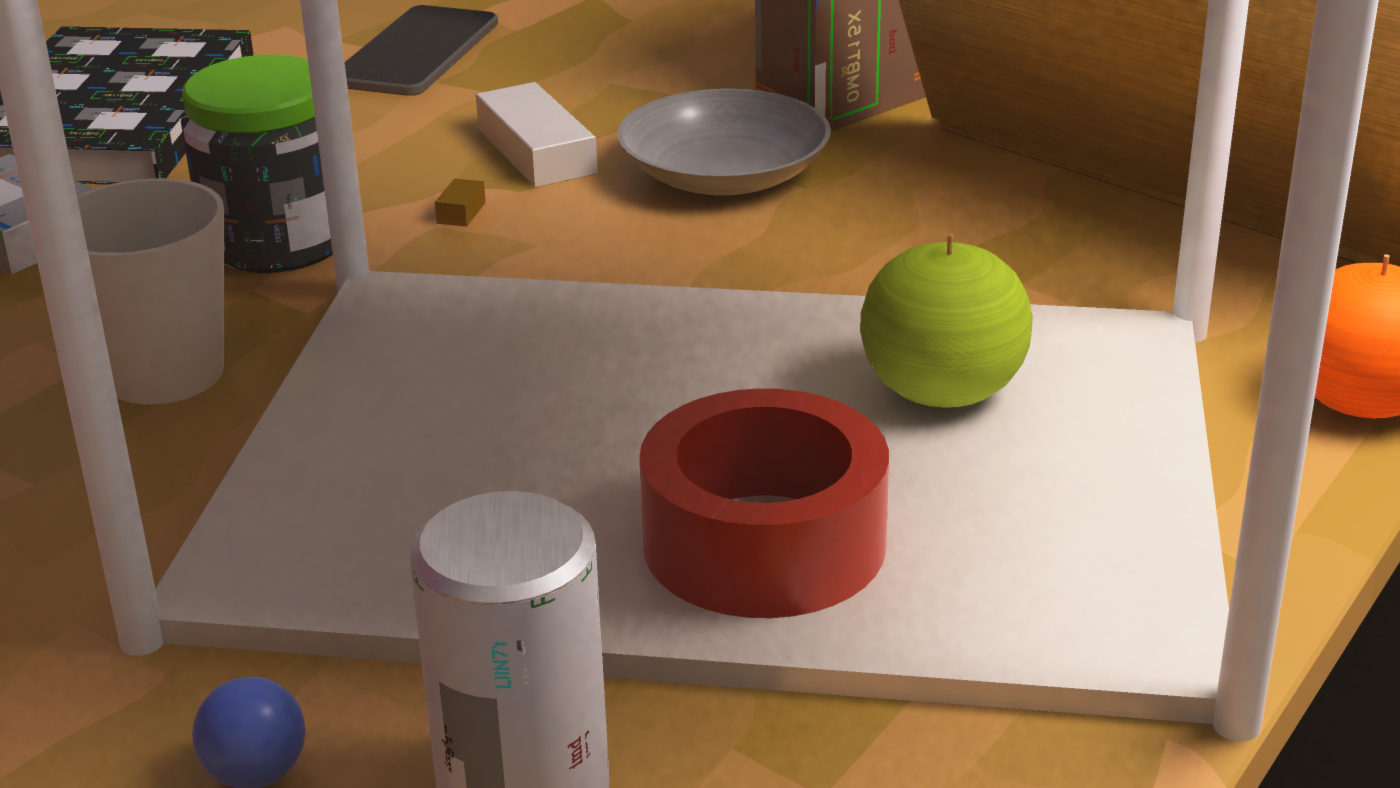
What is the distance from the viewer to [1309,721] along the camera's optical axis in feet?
5.685

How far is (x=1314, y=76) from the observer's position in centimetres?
65.9

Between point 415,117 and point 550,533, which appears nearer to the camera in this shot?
point 550,533

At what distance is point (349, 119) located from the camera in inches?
42.50

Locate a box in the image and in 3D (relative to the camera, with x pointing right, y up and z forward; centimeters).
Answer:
(536, 134), at (-10.1, 16.0, 125.0)

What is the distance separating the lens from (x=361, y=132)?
1.322 metres

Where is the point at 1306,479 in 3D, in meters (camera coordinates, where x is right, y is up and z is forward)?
(0.286, -0.040, 0.956)

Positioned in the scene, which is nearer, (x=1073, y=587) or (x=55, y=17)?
(x=1073, y=587)

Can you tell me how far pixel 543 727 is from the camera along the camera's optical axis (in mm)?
725

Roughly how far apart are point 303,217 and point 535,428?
0.791 ft

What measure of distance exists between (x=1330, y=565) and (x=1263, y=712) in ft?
0.408

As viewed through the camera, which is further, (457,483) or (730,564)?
(457,483)

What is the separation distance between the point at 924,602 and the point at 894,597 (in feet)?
0.043

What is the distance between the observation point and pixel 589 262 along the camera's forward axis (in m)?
1.159

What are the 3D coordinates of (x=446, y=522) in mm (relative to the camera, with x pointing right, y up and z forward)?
(-91, -46, 727)

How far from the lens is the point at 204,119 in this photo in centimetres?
111.2

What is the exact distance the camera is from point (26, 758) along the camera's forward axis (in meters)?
0.806

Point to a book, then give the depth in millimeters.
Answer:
(127, 95), 1320 millimeters

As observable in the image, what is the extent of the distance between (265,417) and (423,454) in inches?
3.53
